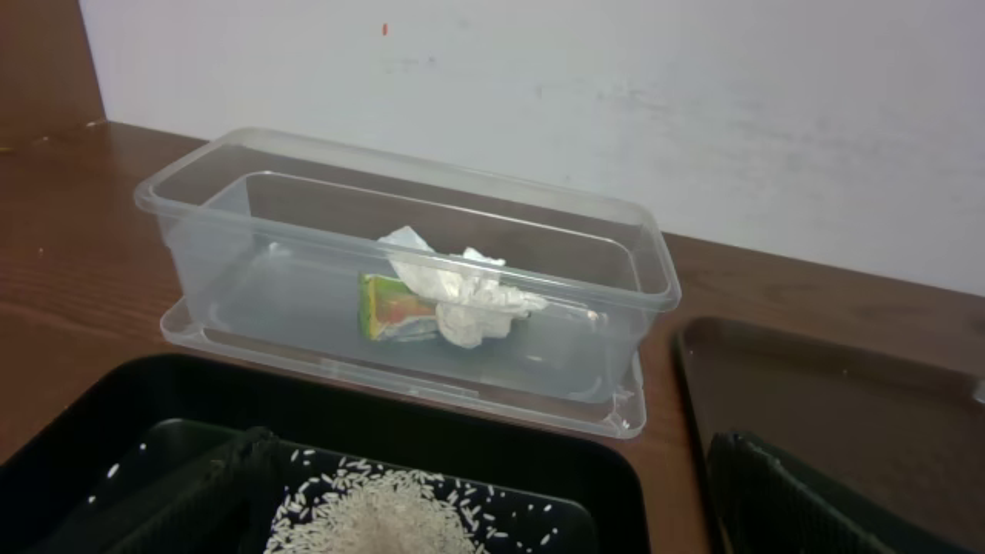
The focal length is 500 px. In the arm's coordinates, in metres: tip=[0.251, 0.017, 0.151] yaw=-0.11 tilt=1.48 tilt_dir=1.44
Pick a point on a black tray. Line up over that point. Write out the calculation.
Black tray: pixel (176, 402)
Going straight down, the gripper lands: below the image
Gap right in the image ≈ -0.152 m
Gap up in the image ≈ 0.134 m
Image right, in the arm's axes = (cos(yaw), sin(yaw)) = (cos(-0.11), sin(-0.11)) = (0.994, -0.110)
Image up, in the arm's axes = (-sin(yaw), cos(yaw)) = (0.110, 0.994)
Move = gap right * image right + gap up * image up = -0.152 * (0.994, -0.110) + 0.134 * (0.110, 0.994) = (-0.136, 0.150) m
Target = tip + move = (0.251, 0.017) + (-0.136, 0.150) = (0.115, 0.167) m
Distance to move = sqrt((-0.136)^2 + 0.150^2) = 0.202 m
Lined up already (within 0.02 m)? 0.202 >= 0.02, so no
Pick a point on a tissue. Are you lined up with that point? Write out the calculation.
Tissue: pixel (480, 305)
Going straight down, the gripper lands: below the image
Gap right in the image ≈ 0.008 m
Gap up in the image ≈ 0.182 m
Image right, in the arm's axes = (cos(yaw), sin(yaw)) = (cos(-0.11), sin(-0.11)) = (0.994, -0.110)
Image up, in the arm's axes = (-sin(yaw), cos(yaw)) = (0.110, 0.994)
Move = gap right * image right + gap up * image up = 0.008 * (0.994, -0.110) + 0.182 * (0.110, 0.994) = (0.028, 0.180) m
Target = tip + move = (0.251, 0.017) + (0.028, 0.180) = (0.279, 0.197) m
Distance to move = sqrt(0.028^2 + 0.180^2) = 0.182 m
Lined up (within 0.02 m)? 0.182 >= 0.02, so no
